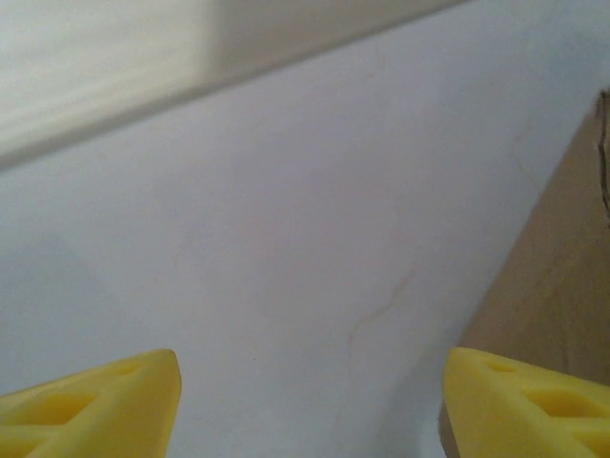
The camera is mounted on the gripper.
distance camera point (441, 343)
(Unit: centimetres) Round it. Just the number.
=> 24
how far is point (504, 244) from point (441, 343) in real life
(Unit: centimetres) Round it. Just the number.
=> 10
How do point (82, 268) and point (296, 405) compare, which is closer to the camera?
=> point (296, 405)
Measure the straight-line distance from point (53, 183) to point (296, 405). (Unit: centimetres) Round it. Just the number.
=> 28
What's the depth of point (504, 244) in this frame in centimetres? Round it. Just the number.
=> 28
What's the range from the camera to point (232, 157) in centimetres? Round it. Just the number.
=> 34
Estimate how far from the lens point (569, 389) is. (Unit: centimetres) Round it. Just the number.
=> 7
What's the 3D distance point (569, 389) to point (232, 157) in centimetres? Round it. Just the number.
=> 31
